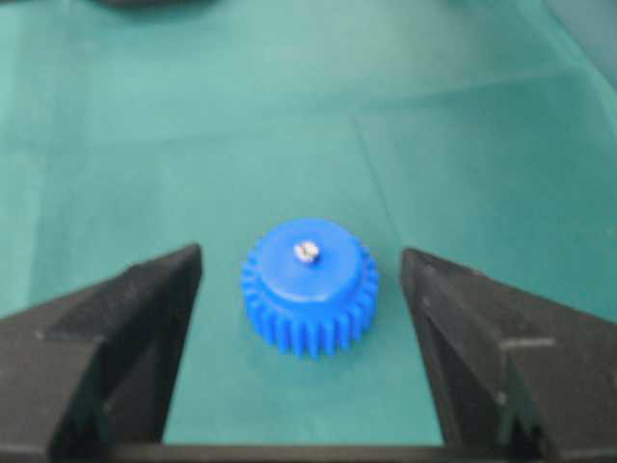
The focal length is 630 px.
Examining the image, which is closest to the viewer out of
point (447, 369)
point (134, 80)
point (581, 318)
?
point (581, 318)

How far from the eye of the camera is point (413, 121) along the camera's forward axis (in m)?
0.494

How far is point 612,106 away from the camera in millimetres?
498

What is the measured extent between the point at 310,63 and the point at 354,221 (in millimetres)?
187

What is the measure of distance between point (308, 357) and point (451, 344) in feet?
0.781

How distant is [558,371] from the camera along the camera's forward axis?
8.7 centimetres

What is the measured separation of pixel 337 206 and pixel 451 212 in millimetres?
78

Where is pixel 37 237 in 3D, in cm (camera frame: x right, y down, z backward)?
(-18.2, -0.2, -42.5)

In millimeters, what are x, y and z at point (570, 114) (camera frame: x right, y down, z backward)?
(210, -100, -494)

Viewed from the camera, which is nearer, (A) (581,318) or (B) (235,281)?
(A) (581,318)

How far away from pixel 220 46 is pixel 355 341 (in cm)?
32.5

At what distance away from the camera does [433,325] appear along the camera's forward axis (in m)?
0.138

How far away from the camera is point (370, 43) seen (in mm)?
563

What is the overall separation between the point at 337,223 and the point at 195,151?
0.130 m

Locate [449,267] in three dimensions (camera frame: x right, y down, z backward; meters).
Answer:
(0.031, 0.006, -0.133)

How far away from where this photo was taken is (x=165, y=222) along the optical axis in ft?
1.418

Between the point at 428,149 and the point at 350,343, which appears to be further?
the point at 428,149

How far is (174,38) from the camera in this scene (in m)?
0.577

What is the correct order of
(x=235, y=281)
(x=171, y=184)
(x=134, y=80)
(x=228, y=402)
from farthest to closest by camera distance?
(x=134, y=80) → (x=171, y=184) → (x=235, y=281) → (x=228, y=402)

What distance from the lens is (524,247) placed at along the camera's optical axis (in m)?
0.410

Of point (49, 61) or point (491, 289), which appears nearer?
point (491, 289)

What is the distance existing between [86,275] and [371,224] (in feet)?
0.625

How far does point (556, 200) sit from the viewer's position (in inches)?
17.16
